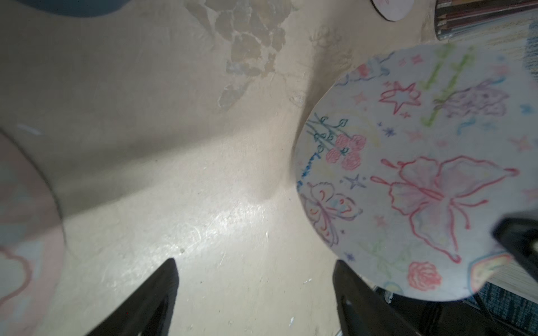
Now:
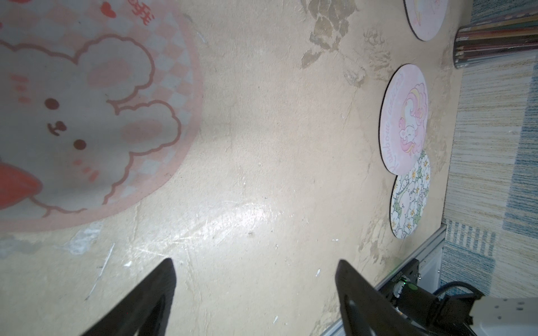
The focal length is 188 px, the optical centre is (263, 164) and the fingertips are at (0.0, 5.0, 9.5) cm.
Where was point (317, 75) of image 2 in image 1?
[249, 112]
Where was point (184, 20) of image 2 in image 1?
out of view
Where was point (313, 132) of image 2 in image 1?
[256, 182]
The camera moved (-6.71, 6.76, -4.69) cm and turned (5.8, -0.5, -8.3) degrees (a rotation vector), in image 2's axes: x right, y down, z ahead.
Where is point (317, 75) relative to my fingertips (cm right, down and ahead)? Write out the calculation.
Match in image 1: (249, 112)
Lens distortion: small
Corrected for the turn = (249, 112) rotated by (-5.8, 0.5, 8.3) degrees = (257, 131)
Shift in x = 257 - 317 = -60 px
Pixels from centre = 257 - 263 = -6 px
Depth = (focal length × move right - pixels from centre × move ahead) / shift = (188 × (-6.71) - (-6) × (-4.69)) / (-60) = (-1261.48 - 28.14) / (-60) = -1289.62 / (-60) = 21.5 cm
Right of the camera ≈ 6.2 cm
Down from the camera ≈ -9.5 cm
Offset = (right, down, depth) - fingertips = (6.2, -9.5, 21.5) - (0.0, 5.0, 9.5) = (6.2, -14.5, 12.0) cm
Between the fingers? no
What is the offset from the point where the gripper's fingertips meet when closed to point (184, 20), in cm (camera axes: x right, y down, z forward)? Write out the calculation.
Match in image 1: out of view, so can't triangulate
Depth by eye ≈ 13.8 cm
Right of the camera ≈ -5.8 cm
Down from the camera ≈ -9.9 cm
Offset = (right, down, depth) - fingertips = (-5.8, -9.9, 13.8) - (0.0, 5.0, 9.5) = (-5.8, -14.9, 4.3) cm
Between the fingers? no
